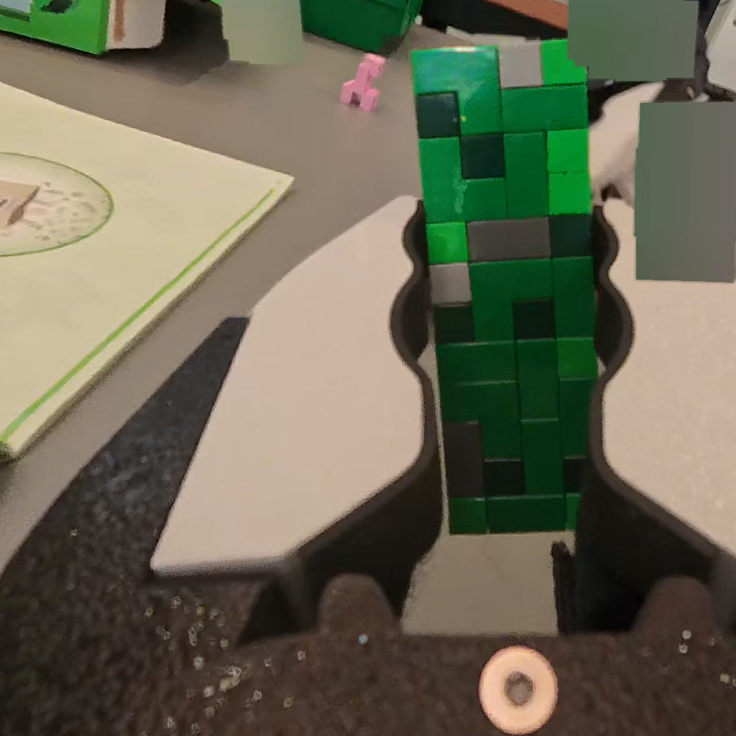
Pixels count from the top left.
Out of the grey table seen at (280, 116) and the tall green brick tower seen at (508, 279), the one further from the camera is the grey table.
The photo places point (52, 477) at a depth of 193 millimetres.
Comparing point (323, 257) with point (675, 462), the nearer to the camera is point (675, 462).
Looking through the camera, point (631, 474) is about 70 millimetres away.
